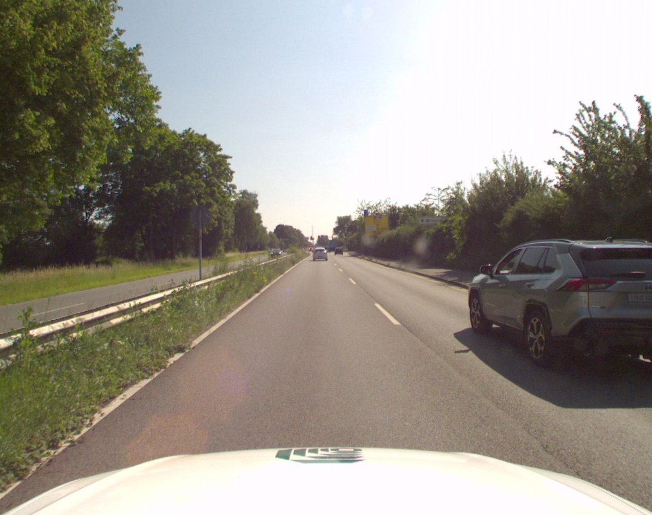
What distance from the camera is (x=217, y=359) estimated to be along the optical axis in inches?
294

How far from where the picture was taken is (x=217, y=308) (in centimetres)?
1202

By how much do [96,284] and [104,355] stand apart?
25.0 m

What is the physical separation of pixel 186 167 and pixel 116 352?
5301 cm

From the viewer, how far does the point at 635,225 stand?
45.1 ft

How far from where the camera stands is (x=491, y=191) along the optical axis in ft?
85.3

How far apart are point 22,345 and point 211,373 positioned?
219 cm

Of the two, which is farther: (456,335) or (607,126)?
(607,126)

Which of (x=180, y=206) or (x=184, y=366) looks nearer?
(x=184, y=366)

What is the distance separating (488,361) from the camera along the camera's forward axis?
7.33 metres

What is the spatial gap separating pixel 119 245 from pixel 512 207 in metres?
61.8

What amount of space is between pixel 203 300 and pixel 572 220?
39.6 feet

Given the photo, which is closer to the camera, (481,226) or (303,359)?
(303,359)

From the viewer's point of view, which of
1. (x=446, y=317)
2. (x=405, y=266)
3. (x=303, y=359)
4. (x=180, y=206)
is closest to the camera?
(x=303, y=359)

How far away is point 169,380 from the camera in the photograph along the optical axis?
6281 millimetres

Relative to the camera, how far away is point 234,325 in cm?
1065

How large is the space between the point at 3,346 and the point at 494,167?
24967 millimetres

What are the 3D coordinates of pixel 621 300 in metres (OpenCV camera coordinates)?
(3.00, 0.43, 5.48)

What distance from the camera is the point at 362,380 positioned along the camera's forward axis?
6.29m

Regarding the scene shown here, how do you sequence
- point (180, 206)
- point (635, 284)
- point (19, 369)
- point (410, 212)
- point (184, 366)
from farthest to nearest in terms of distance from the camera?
point (410, 212)
point (180, 206)
point (184, 366)
point (635, 284)
point (19, 369)

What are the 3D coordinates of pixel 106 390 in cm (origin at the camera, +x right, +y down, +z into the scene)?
(-232, 138, 553)

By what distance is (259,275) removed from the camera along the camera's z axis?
71.1 ft

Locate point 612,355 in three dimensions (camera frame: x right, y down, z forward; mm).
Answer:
(2934, 1001, 5536)
